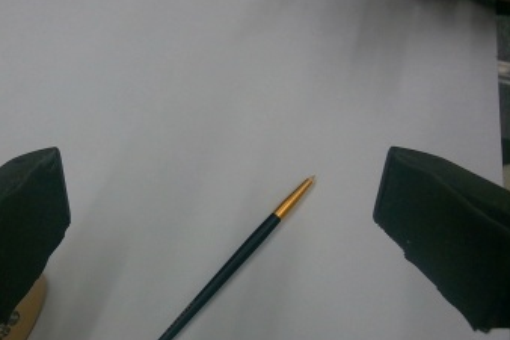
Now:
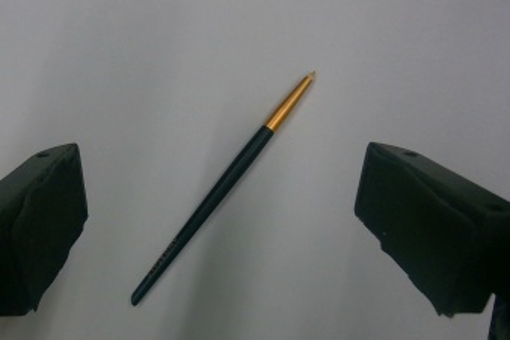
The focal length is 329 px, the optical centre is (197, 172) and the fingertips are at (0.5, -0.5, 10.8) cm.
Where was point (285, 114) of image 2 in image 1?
[291, 205]
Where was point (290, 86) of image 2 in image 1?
[294, 185]
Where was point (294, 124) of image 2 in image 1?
[299, 216]
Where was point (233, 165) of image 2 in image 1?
[246, 242]
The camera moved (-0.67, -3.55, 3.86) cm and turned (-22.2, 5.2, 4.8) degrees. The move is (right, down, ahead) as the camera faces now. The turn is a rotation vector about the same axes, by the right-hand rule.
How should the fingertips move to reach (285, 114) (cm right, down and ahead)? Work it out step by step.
Match in image 1: (291, 205)
Lens distortion: small
Corrected for the turn = (291, 205) rotated by (22.2, -5.2, -4.8) degrees = (259, 68)
Shift in y = 68 - 114 = -46 px
Pixels from centre = 68 - 172 = -104 px
Depth = (focal length × move down - pixels from centre × move ahead) / shift = (329 × (-3.55) - (-104) × 3.86) / (-46) = (-1167.95 - (-401.44)) / (-46) = -766.51 / (-46) = 16.7 cm
Right of the camera = (x - centre x) × depth / focal length = (285 - 197) × 16.7 / 329 = 4.5 cm
Down from the camera = (y - centre y) × depth / focal length = (114 - 172) × 16.7 / 329 = -2.9 cm
Offset = (right, down, depth) - fingertips = (4.5, -2.9, 16.7) - (0.5, -0.5, 10.8) = (4.0, -2.4, 5.9) cm
Would closing now pinch that exact spot? no
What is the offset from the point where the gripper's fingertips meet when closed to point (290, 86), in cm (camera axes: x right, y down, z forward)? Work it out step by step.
Match in image 1: (294, 185)
Lens distortion: small
Corrected for the turn = (294, 185) rotated by (22.2, -5.2, -4.8) degrees = (263, 46)
Shift in y = 46 - 86 = -40 px
Pixels from centre = 46 - 172 = -126 px
Depth = (focal length × move down - pixels from centre × move ahead) / shift = (329 × (-3.55) - (-126) × 3.86) / (-40) = (-1167.95 - (-486.36)) / (-40) = -681.59 / (-40) = 17.0 cm
Right of the camera = (x - centre x) × depth / focal length = (290 - 197) × 17.0 / 329 = 4.8 cm
Down from the camera = (y - centre y) × depth / focal length = (86 - 172) × 17.0 / 329 = -4.4 cm
Offset = (right, down, depth) - fingertips = (4.8, -4.4, 17.0) - (0.5, -0.5, 10.8) = (4.3, -3.9, 6.2) cm
Would closing now pinch that exact spot? no
